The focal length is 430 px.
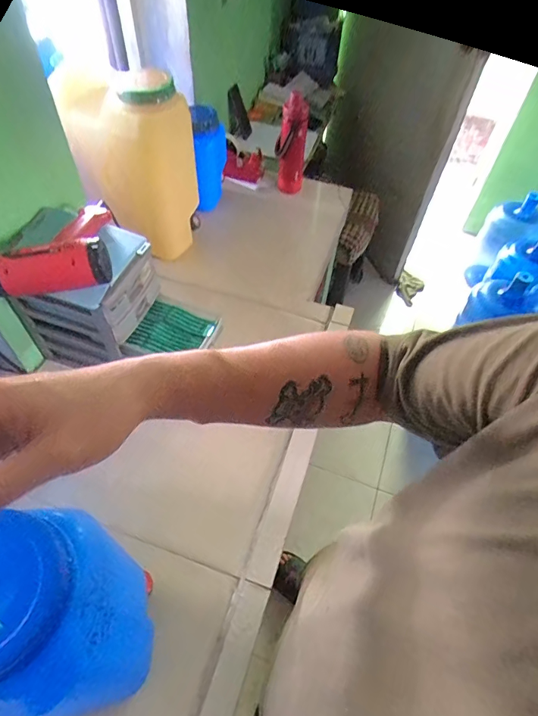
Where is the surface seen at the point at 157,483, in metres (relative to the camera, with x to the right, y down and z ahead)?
(-0.195, 0.219, 0.746)

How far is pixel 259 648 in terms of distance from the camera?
1247mm

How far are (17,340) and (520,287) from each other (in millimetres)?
1777

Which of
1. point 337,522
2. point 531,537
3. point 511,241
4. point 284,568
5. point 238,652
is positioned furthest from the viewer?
point 511,241

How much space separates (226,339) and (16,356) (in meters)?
0.513

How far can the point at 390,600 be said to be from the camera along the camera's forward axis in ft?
0.955

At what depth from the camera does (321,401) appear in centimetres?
34.8

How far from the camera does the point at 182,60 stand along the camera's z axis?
3.565 feet

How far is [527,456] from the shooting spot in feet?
0.780

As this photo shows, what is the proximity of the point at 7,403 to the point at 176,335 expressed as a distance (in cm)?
61.6

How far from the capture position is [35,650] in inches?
13.00

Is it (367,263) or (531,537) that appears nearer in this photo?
(531,537)

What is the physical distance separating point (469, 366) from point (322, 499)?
4.049ft

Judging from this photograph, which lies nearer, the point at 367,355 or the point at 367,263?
the point at 367,355

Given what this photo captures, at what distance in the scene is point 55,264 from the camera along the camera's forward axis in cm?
62.5

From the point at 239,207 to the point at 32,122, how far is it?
1.864 feet

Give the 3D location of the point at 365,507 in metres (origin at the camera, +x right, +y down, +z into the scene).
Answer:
(0.325, 0.503, 1.435)

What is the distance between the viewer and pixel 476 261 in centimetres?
241.2

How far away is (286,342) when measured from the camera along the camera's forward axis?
0.342 m

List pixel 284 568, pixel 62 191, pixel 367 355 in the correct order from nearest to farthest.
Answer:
pixel 367 355 < pixel 62 191 < pixel 284 568

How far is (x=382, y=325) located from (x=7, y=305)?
75.47 inches

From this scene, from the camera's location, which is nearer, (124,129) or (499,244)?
(124,129)

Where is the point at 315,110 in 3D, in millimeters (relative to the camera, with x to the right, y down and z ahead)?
(171, -906, 1564)
